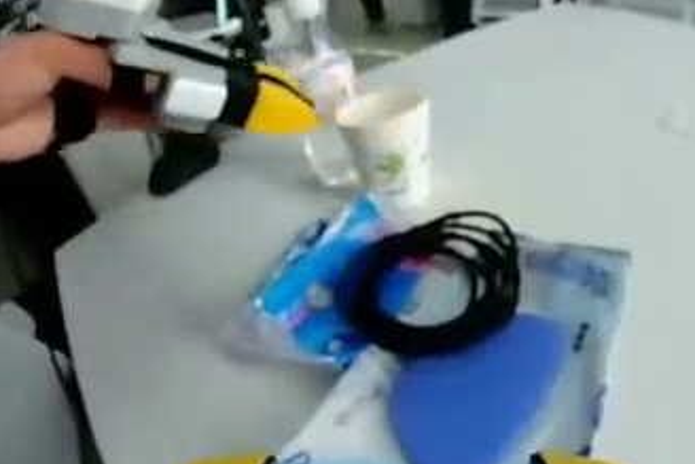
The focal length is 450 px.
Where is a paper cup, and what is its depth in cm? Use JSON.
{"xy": [382, 126], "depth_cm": 31.3}
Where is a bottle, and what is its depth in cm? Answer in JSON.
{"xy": [321, 66], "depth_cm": 34.2}
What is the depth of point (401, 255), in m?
0.29
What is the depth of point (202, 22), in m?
0.49
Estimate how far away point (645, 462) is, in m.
0.17
